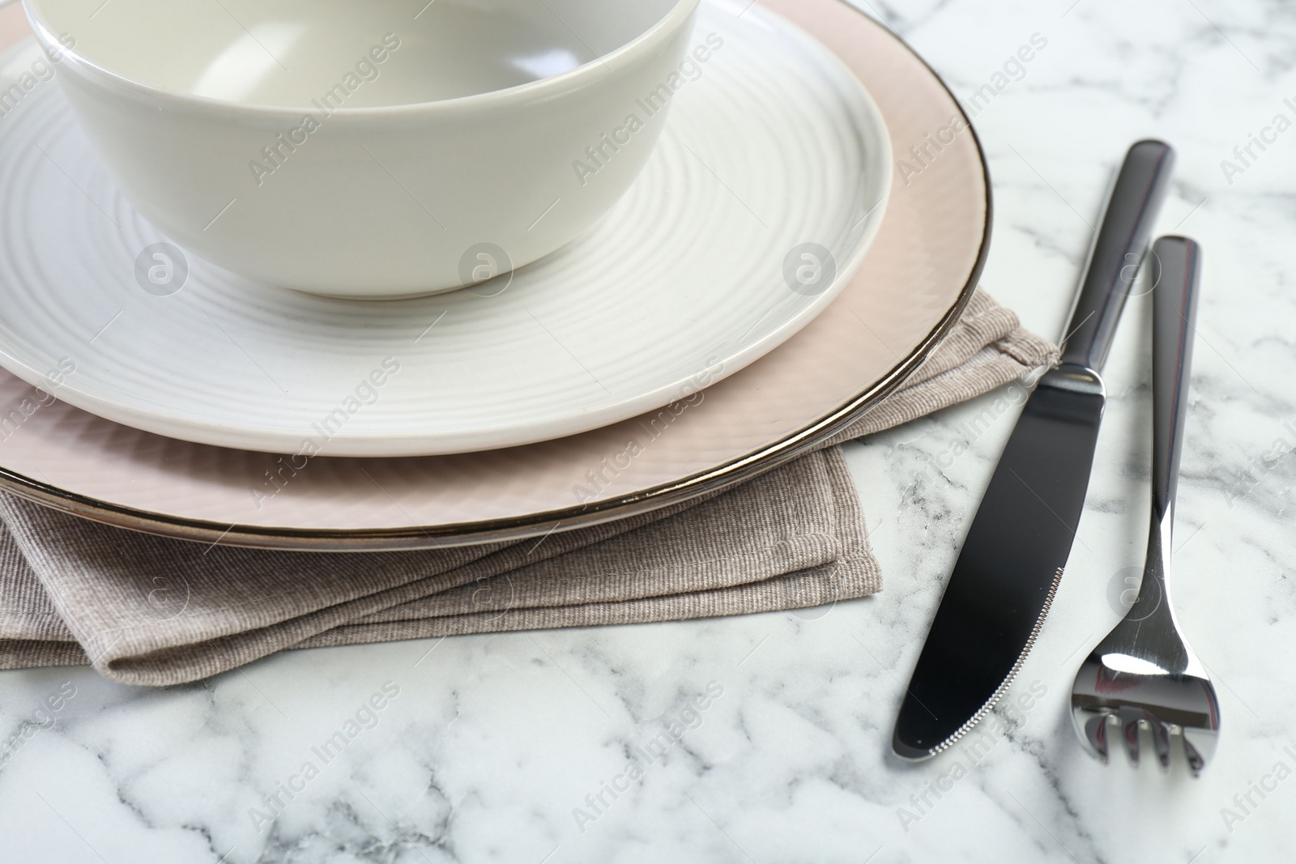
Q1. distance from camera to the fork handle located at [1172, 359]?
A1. Somewhere near 0.492 m.

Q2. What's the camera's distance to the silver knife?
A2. 0.443 m or so.

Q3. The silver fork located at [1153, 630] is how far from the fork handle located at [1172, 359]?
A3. Just about 0.116 m.

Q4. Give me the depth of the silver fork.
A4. 0.406 m or so.

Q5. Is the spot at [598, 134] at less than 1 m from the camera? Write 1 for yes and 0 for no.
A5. 1

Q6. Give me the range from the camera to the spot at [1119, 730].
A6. I'd say 0.391 m.

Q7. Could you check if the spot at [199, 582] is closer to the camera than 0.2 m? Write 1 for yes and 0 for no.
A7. 0

